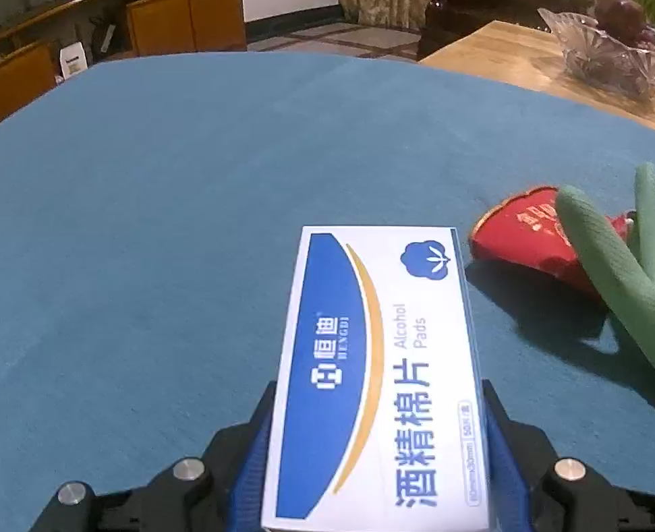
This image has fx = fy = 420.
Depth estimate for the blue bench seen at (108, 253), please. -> 24.4 cm
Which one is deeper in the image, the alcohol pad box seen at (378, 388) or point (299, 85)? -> point (299, 85)
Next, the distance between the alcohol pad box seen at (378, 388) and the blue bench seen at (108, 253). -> 21.9 cm
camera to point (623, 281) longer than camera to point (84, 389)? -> no
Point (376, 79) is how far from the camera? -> 44.0 cm
